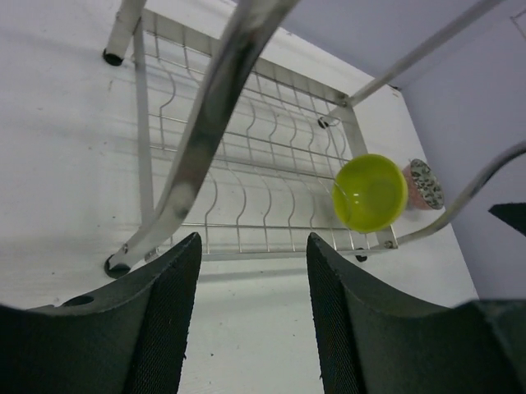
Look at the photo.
Q: Is the horizontal gap from the patterned bowl near column 431, row 193 to the left edge bigger than half the image width? Answer in JSON.
A: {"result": "yes"}
Q: Between the patterned bowl near column 431, row 193 and the image centre, which has the larger pixel x-coordinate, the centre or the object? Answer in JSON.
A: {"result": "the object"}
Q: Is the round green bowl near column 370, row 189 closer to the image's left edge than to its right edge? Answer in JSON.
A: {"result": "no"}
